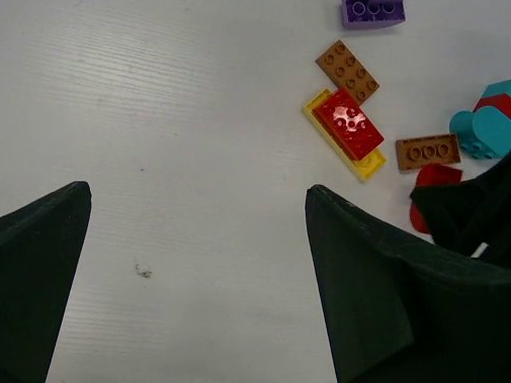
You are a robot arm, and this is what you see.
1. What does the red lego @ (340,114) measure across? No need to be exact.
4 cm
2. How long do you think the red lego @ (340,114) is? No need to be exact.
6 cm
